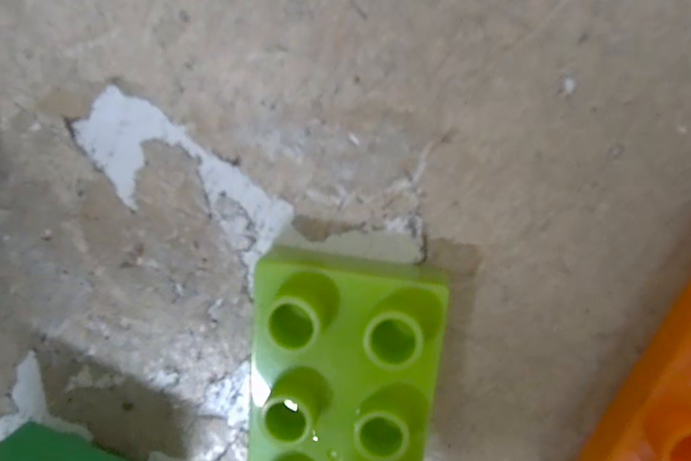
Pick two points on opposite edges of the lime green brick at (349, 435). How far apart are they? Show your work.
True size ≈ 3.0 cm
Edges: (251, 421), (425, 447)
Size in the image = √((425 - 251)² + (447 - 421)²) = 176 px
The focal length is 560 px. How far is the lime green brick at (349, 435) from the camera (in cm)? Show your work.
Distance = focal length · true size / size in the image = 560 · 3.0 / 176 = 9.5 cm
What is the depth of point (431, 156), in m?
0.09
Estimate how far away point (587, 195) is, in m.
0.09
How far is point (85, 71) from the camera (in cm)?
9.3
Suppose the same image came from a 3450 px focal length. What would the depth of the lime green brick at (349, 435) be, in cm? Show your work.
Distance = focal length · true size / size in the image = 3450 · 3.0 / 176 = 58.8 cm
